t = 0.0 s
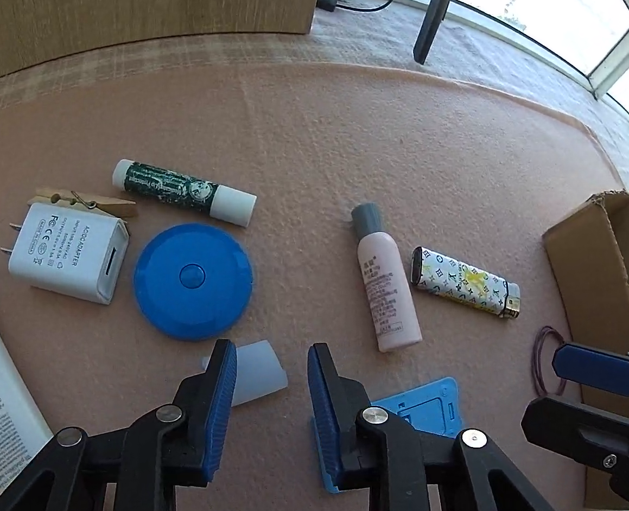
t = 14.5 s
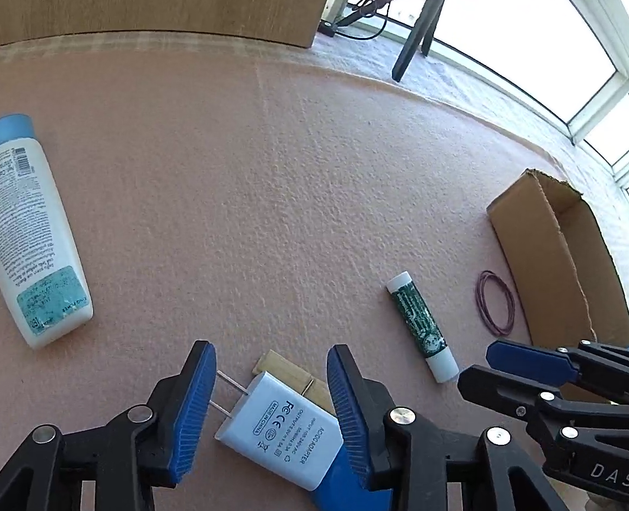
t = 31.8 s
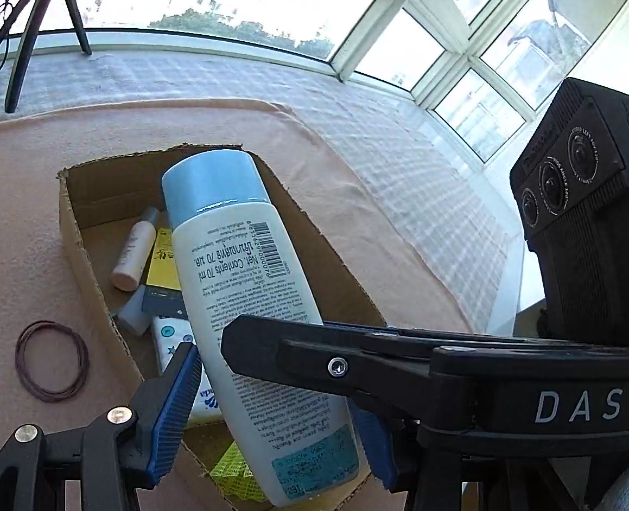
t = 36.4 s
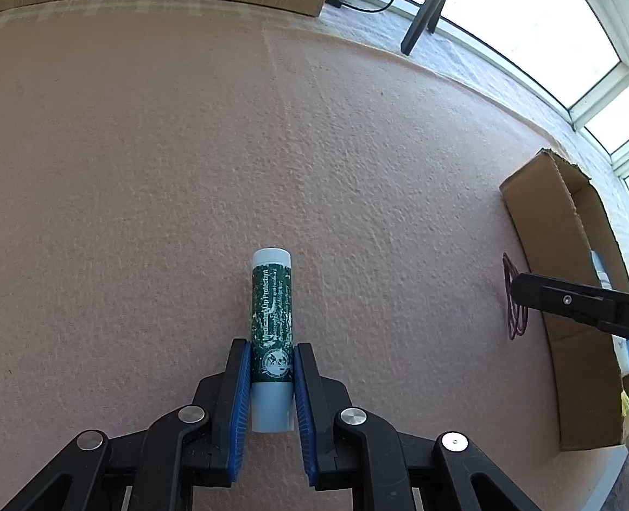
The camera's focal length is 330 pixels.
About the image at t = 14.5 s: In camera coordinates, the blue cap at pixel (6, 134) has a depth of 11.9 centimeters.
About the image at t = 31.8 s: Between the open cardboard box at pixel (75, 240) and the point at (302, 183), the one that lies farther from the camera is the point at (302, 183).
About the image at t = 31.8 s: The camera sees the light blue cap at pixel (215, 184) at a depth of 12.5 centimeters.
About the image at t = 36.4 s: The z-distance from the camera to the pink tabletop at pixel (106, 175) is 13.6 centimeters.
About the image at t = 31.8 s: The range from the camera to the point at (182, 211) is 12.2 centimeters.
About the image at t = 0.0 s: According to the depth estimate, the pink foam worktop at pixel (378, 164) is 19.9 centimeters from the camera.
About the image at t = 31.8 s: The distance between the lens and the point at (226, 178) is 12.8 centimeters.
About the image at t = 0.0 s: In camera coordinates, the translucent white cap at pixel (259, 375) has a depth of 12.6 centimeters.
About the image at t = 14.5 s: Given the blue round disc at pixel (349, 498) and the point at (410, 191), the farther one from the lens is the point at (410, 191).
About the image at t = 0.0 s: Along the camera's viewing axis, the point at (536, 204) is 24.4 centimeters out.
